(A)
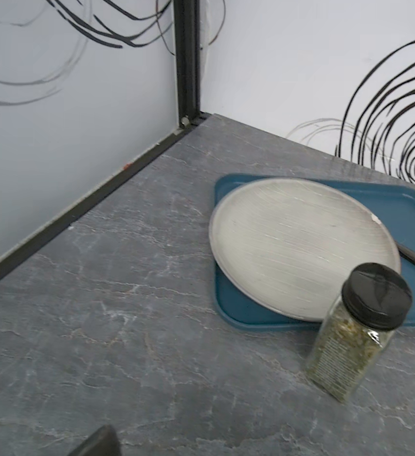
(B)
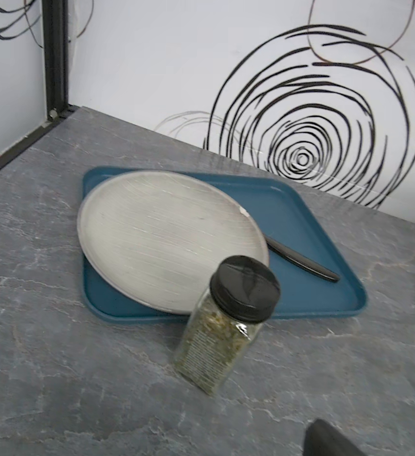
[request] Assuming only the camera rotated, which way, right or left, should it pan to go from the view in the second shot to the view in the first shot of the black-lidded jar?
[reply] Left
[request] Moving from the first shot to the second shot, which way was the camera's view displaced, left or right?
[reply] Right
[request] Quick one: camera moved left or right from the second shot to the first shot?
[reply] Left
